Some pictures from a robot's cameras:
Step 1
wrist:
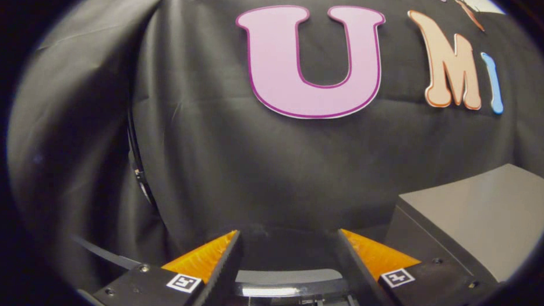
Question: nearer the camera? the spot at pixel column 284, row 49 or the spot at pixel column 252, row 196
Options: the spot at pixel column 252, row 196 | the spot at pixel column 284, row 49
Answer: the spot at pixel column 284, row 49

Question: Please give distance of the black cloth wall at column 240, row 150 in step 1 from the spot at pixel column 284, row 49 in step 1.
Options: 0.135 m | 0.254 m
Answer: 0.254 m

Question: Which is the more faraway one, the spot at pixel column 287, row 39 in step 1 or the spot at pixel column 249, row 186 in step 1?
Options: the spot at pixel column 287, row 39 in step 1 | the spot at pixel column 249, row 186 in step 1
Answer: the spot at pixel column 249, row 186 in step 1

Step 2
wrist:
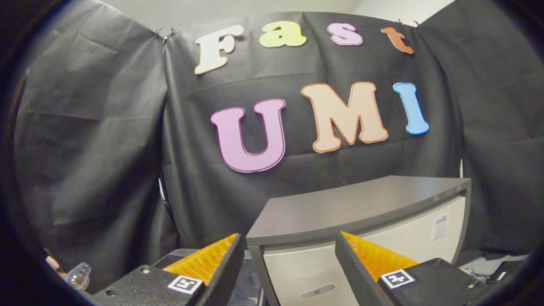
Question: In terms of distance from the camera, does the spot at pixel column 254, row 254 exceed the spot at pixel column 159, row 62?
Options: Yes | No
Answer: No

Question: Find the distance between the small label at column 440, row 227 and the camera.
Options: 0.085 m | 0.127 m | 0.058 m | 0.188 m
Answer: 0.188 m

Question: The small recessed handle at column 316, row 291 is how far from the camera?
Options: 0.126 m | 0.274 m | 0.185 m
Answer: 0.185 m

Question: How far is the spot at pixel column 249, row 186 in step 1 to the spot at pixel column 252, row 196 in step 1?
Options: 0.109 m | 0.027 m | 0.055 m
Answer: 0.027 m

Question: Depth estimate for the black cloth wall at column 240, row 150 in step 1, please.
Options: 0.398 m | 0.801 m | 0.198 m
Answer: 0.398 m

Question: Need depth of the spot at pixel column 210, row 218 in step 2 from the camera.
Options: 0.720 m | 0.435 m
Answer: 0.720 m

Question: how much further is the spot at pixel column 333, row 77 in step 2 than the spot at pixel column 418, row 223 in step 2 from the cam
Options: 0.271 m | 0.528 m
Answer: 0.528 m

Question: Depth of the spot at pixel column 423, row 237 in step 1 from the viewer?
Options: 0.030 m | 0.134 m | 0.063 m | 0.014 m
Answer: 0.134 m

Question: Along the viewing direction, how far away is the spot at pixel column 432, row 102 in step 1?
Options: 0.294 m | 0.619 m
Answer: 0.294 m

